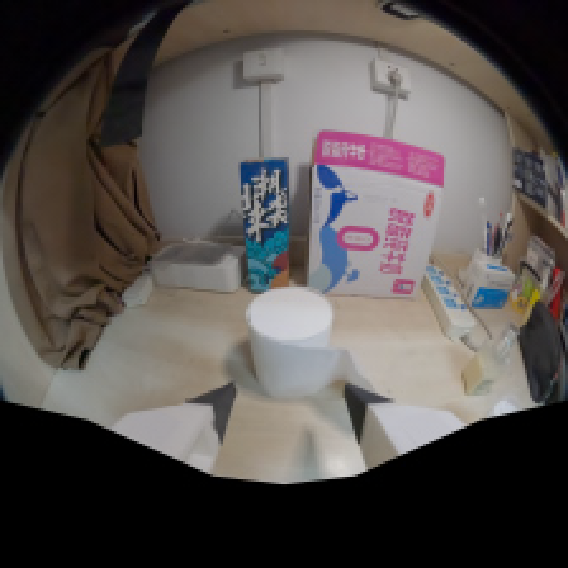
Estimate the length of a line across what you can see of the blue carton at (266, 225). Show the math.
Real span ≈ 6.8 cm
Edges: (244, 225), (287, 225)
Span in pixels = 287 - 244 = 43 px
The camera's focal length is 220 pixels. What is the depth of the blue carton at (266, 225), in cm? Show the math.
Distance from the camera = focal length · real span / span in pixels = 220 · 6.8 / 43 = 34.8 cm
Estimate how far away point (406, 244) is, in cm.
32.8
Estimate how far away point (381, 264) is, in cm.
35.8
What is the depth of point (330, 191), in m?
0.30
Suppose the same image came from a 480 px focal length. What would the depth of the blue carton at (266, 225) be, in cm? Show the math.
Distance from the camera = focal length · real span / span in pixels = 480 · 6.8 / 43 = 75.9 cm
